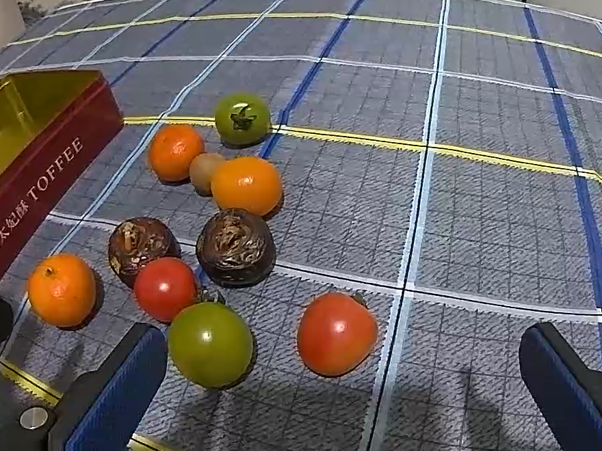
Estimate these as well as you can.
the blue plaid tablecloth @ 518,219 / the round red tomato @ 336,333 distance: 130 mm.
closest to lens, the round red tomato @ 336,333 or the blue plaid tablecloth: The round red tomato.
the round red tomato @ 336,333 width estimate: 35 mm.
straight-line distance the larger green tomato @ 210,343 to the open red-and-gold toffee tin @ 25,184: 187 mm.
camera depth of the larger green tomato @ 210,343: 150 mm.
